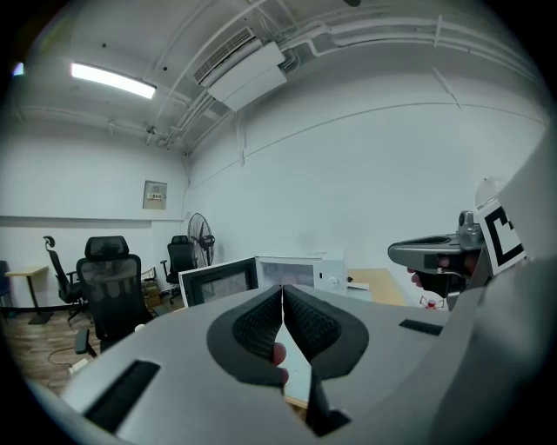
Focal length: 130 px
Of the point at column 224, row 268 and the point at column 171, row 148, the one in front from the camera's view is the point at column 224, row 268.
Of the point at column 184, row 122 and the point at column 325, row 149, the one in front from the camera's view is the point at column 325, row 149.
Of the point at column 255, row 259 and the point at column 230, row 229, the one in front from the camera's view is the point at column 255, row 259.
